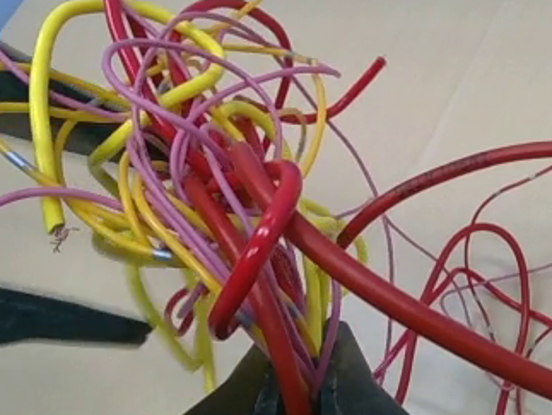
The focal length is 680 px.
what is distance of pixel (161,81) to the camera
Pixel (161,81) sits about 13.2 cm away.
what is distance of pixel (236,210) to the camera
Pixel (236,210) sits about 11.4 cm away.
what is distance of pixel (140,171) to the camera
Pixel (140,171) sits about 12.1 cm away.
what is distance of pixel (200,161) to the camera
Pixel (200,161) sits about 11.9 cm away.
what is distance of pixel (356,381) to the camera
Pixel (356,381) sits about 10.3 cm away.
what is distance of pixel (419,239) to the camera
Pixel (419,239) sits about 31.2 cm away.
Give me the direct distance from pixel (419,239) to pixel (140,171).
Around 21.3 cm.
